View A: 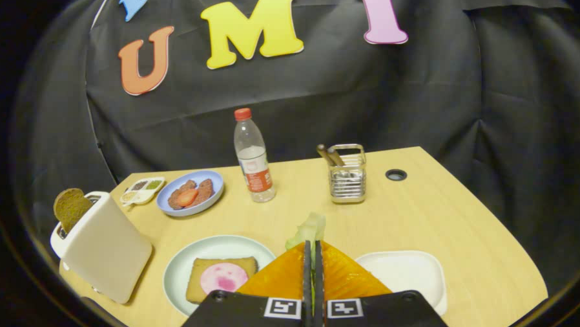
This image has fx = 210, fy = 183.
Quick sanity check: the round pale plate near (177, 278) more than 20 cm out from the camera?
Yes
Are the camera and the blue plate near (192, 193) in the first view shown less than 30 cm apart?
No
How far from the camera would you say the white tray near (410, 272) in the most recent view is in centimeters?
21.6 cm
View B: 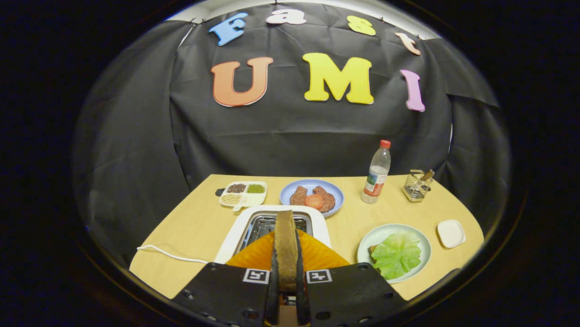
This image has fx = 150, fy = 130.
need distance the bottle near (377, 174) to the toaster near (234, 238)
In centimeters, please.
41.7 cm
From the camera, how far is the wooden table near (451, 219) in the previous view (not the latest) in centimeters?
29.5 cm
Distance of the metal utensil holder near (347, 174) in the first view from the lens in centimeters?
42.5 cm
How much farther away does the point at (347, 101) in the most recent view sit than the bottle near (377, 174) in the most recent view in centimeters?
24.2 cm
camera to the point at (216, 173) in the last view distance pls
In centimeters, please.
74.4 cm
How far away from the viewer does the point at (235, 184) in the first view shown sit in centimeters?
58.1 cm
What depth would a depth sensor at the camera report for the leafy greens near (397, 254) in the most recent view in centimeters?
18.5 cm
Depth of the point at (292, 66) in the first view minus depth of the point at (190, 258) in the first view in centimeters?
33.9 cm
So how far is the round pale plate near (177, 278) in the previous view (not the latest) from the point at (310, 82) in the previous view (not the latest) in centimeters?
72.8 cm
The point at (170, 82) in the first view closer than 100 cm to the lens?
Yes
